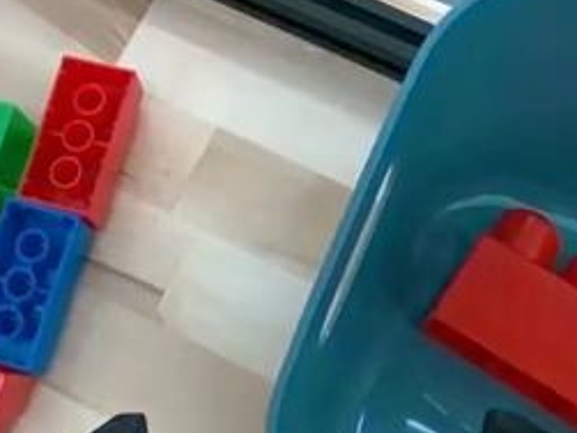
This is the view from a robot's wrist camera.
<question>Which way does the chunky red block at (x=90, y=118) need to move, left or right, to be horizontally centred in the photo?</question>
<answer>right</answer>
<question>Is the chunky red block at (x=90, y=118) narrow enough to fit in a gripper that opens to 8 cm?</question>
<answer>yep</answer>
<question>In this photo, which way must the chunky red block at (x=90, y=118) travel vertically to reach the blue block at (x=10, y=330): up or down?</question>
<answer>down</answer>
